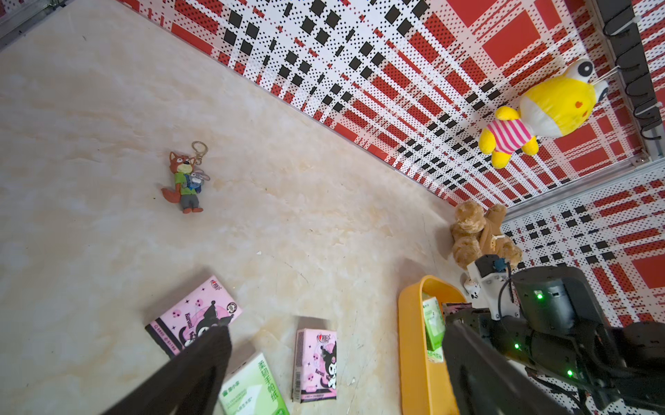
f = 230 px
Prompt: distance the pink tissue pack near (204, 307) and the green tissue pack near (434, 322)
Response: 37.3 centimetres.

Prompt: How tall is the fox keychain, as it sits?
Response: 2.3 centimetres.

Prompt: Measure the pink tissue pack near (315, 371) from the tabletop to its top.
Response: 2.4 centimetres.

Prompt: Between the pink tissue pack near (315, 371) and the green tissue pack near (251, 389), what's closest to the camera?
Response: The green tissue pack.

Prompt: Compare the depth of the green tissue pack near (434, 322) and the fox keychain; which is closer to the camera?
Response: The fox keychain.

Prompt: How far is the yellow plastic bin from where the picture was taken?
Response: 34.1 centimetres.

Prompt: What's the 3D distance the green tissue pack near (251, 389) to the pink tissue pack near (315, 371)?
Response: 8.0 centimetres.

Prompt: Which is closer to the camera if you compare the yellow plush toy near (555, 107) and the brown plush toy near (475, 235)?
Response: The yellow plush toy.

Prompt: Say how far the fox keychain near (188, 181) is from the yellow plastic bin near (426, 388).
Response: 42.8 centimetres.

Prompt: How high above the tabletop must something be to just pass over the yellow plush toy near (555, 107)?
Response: 39.3 centimetres.

